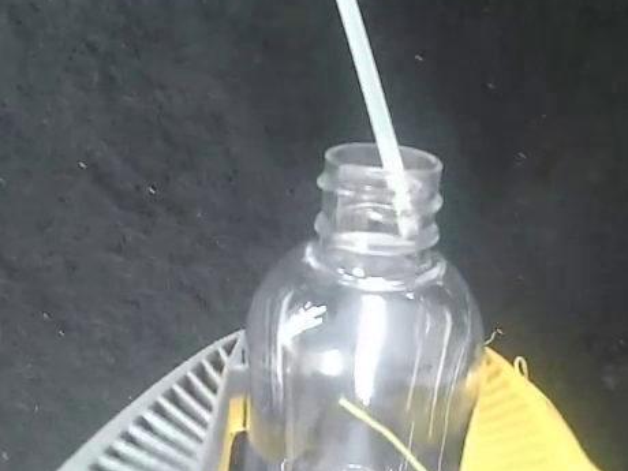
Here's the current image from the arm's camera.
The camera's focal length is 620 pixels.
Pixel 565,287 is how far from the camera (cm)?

Looks like 17.2 centimetres.

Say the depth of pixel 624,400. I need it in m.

Estimated at 0.186 metres.

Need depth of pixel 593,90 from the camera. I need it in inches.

Looks like 6.0 inches.

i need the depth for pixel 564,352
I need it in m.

The camera is 0.180 metres from pixel 564,352.

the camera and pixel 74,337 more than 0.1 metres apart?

Yes.

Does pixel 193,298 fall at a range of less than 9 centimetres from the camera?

No.

